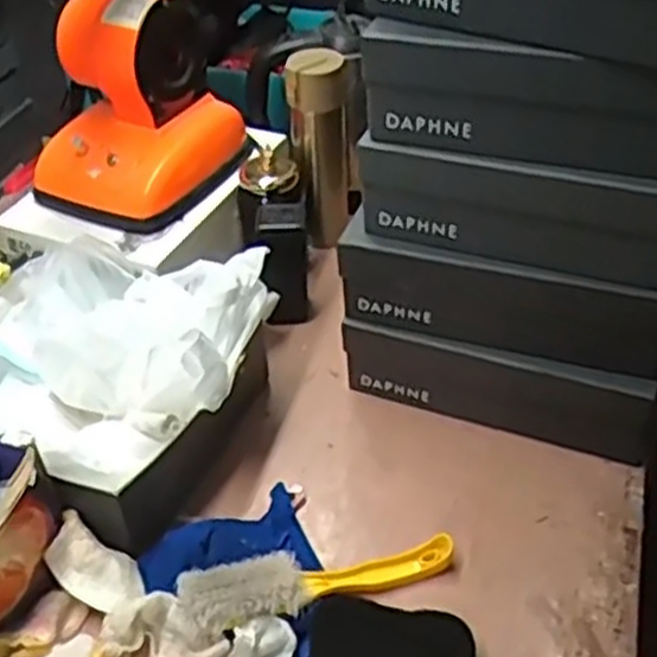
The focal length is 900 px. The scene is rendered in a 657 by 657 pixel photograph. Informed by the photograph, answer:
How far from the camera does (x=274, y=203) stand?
0.96m

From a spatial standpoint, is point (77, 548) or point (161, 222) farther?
point (161, 222)

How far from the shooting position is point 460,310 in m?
0.82

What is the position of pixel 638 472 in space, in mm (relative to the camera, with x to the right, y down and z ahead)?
(285, 132, 829)

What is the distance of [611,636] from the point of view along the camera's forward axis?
0.71m

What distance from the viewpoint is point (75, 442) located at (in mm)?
820

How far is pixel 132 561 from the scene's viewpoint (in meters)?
0.76

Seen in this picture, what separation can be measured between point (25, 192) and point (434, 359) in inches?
19.76

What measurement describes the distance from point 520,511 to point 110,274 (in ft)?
1.51

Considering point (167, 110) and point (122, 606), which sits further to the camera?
point (167, 110)

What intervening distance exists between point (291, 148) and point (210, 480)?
0.42 meters

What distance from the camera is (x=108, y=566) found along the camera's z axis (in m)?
0.75

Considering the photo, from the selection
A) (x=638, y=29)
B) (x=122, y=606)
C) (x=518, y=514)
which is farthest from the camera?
(x=518, y=514)

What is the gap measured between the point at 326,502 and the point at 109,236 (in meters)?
0.37

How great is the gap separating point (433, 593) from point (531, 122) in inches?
15.39

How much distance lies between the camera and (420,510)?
2.685ft

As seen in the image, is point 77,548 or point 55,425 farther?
point 55,425

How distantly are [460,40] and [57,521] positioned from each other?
50.1cm

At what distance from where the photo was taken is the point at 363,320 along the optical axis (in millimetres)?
865

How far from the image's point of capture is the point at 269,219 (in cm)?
93.6

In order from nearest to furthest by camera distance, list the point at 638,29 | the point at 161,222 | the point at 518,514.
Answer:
the point at 638,29
the point at 518,514
the point at 161,222

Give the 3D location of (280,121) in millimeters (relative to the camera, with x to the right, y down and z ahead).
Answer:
(-60, -257, 1120)

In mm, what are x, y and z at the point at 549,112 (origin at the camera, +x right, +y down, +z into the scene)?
(169, -166, 692)
